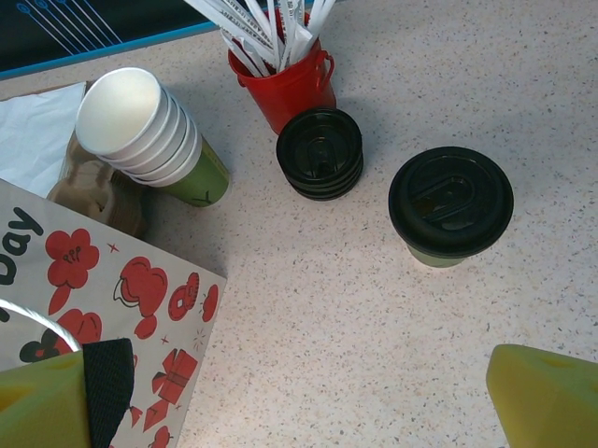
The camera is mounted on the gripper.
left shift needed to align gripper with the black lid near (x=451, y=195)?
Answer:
no
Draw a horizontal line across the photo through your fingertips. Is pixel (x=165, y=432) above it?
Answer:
no
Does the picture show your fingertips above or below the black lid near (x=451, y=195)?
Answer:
below
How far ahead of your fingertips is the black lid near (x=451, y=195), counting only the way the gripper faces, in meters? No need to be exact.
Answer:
about 0.18 meters
